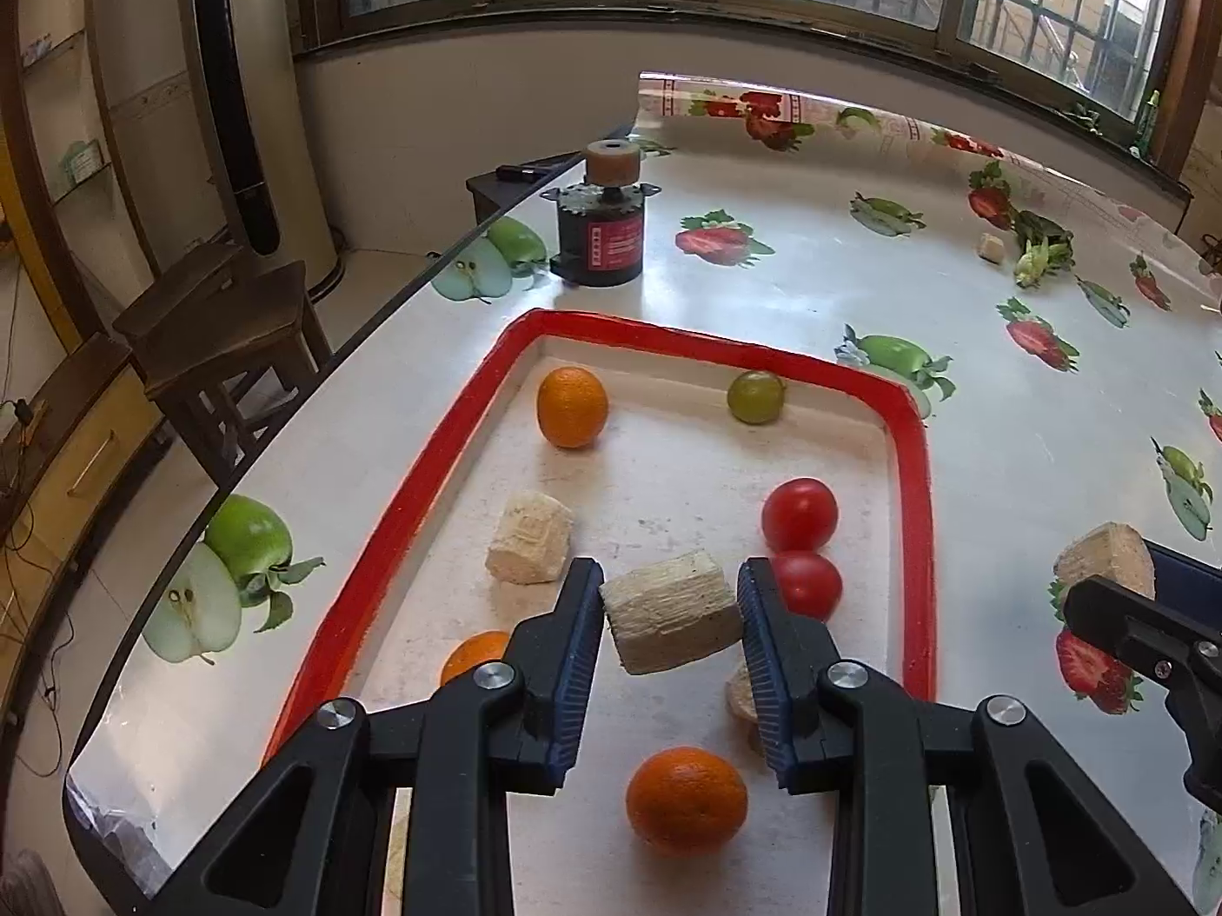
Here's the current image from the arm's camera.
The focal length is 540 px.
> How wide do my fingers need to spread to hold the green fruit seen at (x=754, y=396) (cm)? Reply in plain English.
It's about 2.9 cm across.
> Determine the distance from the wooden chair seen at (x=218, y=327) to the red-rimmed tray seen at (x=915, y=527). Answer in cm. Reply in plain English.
The distance is about 114.6 cm.
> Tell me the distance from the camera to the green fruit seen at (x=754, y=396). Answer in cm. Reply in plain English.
About 25.1 cm from the camera.
